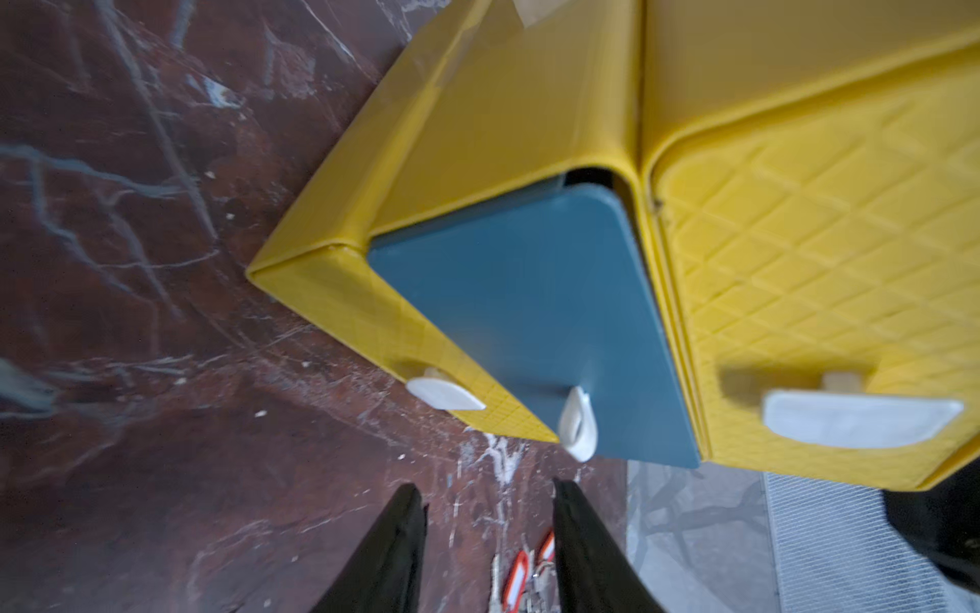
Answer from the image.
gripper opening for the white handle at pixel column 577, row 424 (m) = 0.015
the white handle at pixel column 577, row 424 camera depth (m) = 0.127
